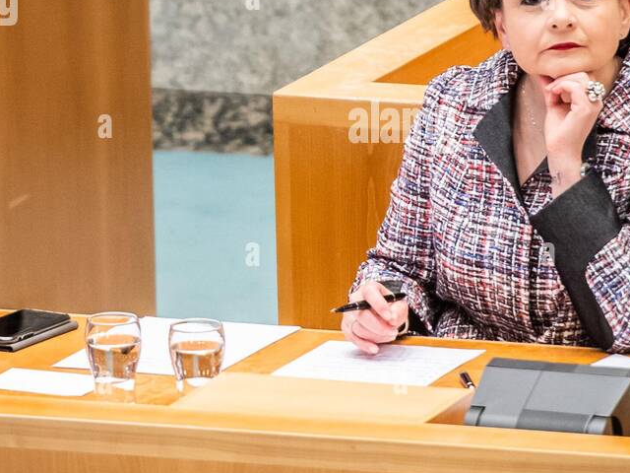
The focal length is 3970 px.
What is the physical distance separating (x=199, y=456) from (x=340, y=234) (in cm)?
345

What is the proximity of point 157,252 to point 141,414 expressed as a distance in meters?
7.57

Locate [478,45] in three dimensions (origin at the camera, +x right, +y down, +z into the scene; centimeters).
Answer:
(34, -39, 811)

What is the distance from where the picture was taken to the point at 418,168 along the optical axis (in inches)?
217

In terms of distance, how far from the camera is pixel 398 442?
3.51 meters

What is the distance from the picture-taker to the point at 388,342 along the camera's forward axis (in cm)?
505

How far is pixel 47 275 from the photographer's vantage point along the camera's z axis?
344 inches

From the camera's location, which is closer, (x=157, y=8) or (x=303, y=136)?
(x=303, y=136)

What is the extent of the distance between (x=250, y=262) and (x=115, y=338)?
633cm

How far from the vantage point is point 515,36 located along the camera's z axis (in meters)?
5.27

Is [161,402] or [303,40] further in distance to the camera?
[303,40]

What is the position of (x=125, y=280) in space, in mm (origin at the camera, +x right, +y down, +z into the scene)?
(-441, 102, 9249)

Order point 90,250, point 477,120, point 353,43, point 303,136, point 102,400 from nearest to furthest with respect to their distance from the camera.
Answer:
point 102,400
point 477,120
point 303,136
point 90,250
point 353,43

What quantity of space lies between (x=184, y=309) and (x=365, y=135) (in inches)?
123

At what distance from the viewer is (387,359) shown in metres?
4.96

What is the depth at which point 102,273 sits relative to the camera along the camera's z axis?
358 inches

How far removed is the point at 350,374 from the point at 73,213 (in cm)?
409

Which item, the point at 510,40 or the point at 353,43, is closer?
the point at 510,40

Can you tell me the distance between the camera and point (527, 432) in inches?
142

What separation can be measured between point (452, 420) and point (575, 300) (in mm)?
1018

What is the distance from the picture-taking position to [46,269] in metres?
8.72

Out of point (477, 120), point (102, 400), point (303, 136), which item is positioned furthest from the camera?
point (303, 136)

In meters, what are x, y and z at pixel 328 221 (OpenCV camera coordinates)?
(0.02, -0.03, 7.06)
